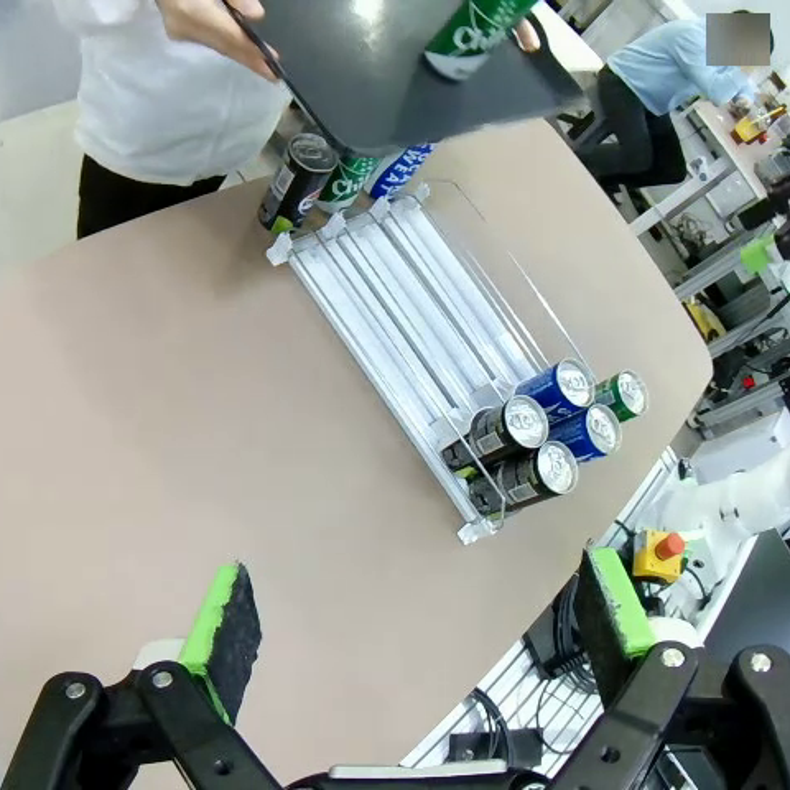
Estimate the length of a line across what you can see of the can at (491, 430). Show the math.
Physical size ~ 5.2 cm
Opposite edges: (483, 409), (503, 458)
Apparent size = sqrt((503 - 483)**2 + (458 - 409)**2) = 53 px
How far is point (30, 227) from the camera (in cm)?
135.6
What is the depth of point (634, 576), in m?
0.876
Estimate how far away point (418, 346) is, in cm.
66.7
